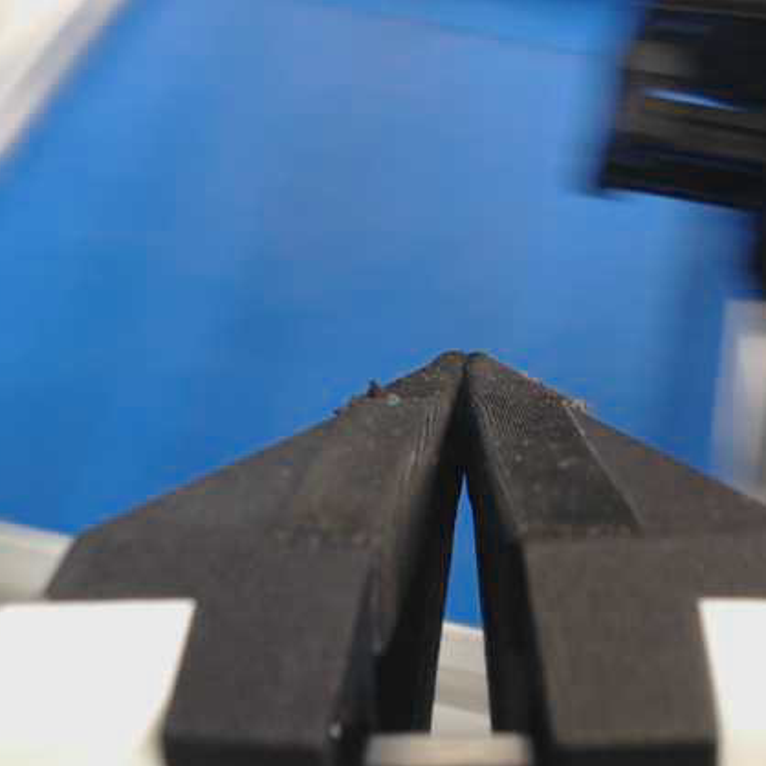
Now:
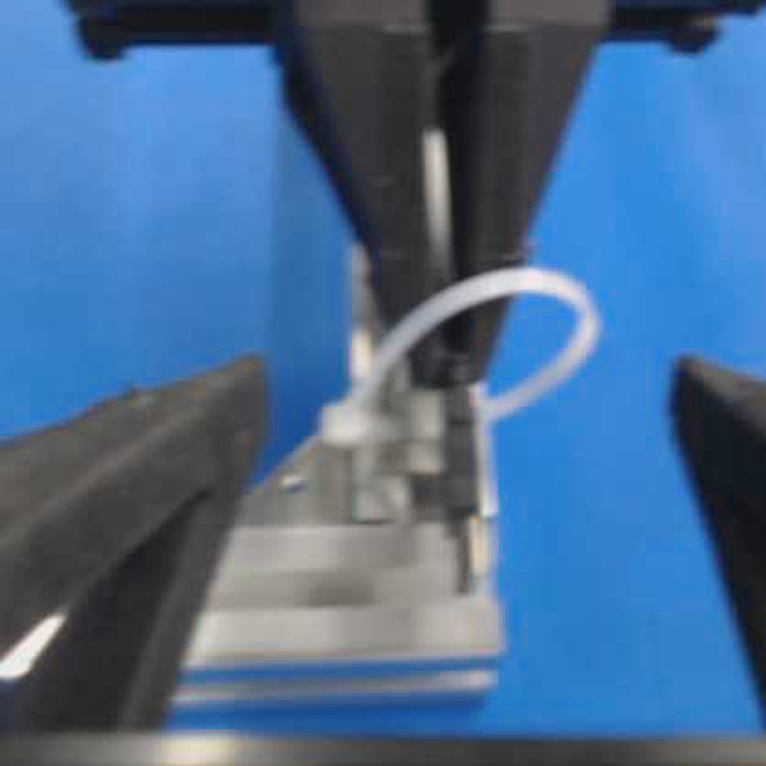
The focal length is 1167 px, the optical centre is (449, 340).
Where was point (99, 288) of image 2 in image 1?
hidden
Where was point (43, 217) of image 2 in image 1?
[460, 314]
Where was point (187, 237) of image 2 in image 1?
[590, 360]
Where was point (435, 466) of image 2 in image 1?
out of view
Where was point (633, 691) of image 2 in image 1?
out of view
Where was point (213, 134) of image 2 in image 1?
[623, 266]
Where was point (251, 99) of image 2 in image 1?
[662, 239]
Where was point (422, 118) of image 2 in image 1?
out of view
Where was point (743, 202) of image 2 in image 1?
out of view
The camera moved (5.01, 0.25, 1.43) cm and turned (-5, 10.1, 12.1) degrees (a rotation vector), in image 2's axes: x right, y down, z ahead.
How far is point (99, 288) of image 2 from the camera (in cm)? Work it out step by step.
Same point in image 1: hidden, so can't triangulate
Estimated depth: about 30.5 cm
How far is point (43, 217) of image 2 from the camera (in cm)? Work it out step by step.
Same point in image 1: (460, 314)
Lens distortion: small
Without the rotation = (460, 314) rotated by (5, -10.1, -12.1) degrees = (237, 231)
Shift in x = 237 - 43 = 194 px
Pixels from centre = 237 - 449 = -212 px
Depth = (focal length * move right - pixels from centre * move ahead) / shift = (1167 * 5.01 - (-212) * 1.43) / 194 = (5846.67 - (-303.16)) / 194 = 6149.83 / 194 = 31.7 cm
